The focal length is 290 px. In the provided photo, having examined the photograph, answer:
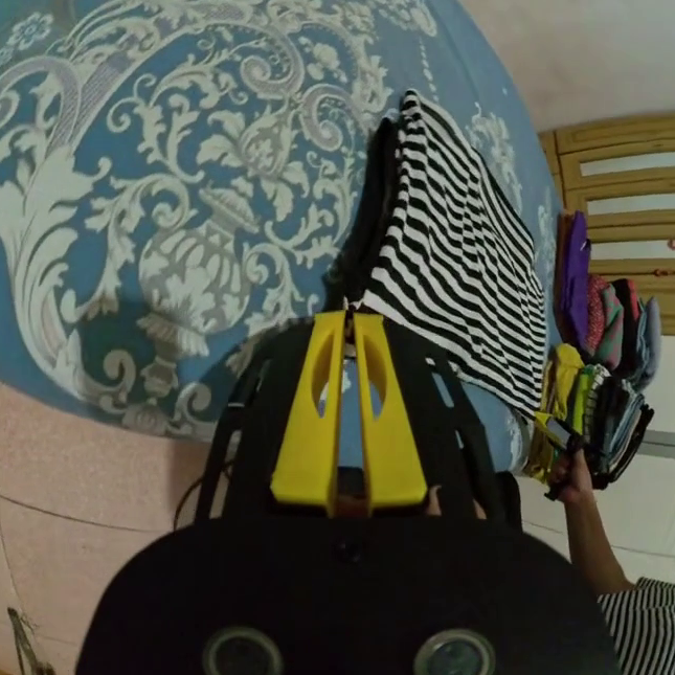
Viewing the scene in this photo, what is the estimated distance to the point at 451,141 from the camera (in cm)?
31.9

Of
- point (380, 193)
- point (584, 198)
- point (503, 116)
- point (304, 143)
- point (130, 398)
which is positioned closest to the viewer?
point (130, 398)

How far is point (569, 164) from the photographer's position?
1662 millimetres

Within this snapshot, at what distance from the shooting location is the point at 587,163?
5.049 ft

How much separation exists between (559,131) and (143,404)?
319.7cm

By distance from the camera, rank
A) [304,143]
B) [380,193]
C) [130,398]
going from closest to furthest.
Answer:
[130,398] < [304,143] < [380,193]

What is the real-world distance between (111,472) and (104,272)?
0.69 meters

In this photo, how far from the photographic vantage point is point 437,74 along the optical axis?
1.103 ft

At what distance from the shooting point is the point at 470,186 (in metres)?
0.36

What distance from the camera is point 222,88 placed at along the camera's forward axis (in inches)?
6.35

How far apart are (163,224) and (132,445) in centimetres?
67.2

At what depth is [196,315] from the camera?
0.17m

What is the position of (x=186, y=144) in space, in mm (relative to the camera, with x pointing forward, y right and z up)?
(154, -100, 125)

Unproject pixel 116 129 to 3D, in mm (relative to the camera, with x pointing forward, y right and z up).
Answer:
(122, -138, 126)

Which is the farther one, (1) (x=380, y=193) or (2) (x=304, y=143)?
(1) (x=380, y=193)

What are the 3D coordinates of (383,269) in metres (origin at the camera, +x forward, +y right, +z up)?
(0.235, 0.038, 0.055)

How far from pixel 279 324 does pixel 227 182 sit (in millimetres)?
106

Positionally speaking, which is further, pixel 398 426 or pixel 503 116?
pixel 503 116

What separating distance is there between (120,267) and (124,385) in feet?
0.22

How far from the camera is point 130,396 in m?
0.15

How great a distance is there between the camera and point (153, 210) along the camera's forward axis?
0.483 feet

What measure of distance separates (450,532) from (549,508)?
1869 mm

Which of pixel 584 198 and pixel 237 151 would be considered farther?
pixel 584 198
